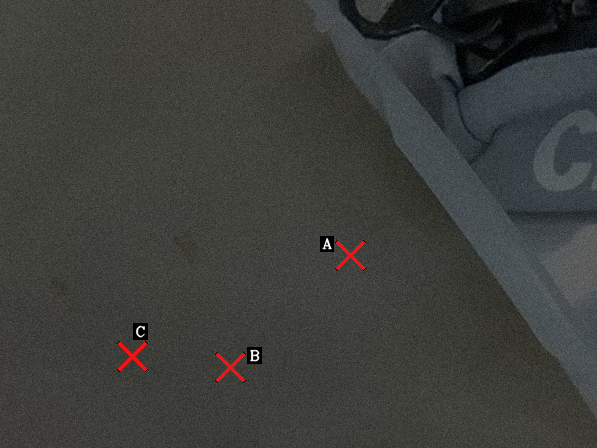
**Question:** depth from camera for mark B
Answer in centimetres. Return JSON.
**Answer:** {"estimate_cm": 24.6}

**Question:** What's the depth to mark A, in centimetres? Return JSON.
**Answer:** {"estimate_cm": 24.9}

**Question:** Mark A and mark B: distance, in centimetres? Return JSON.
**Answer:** {"estimate_cm": 6.4}

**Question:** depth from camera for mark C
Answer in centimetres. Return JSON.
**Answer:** {"estimate_cm": 25.3}

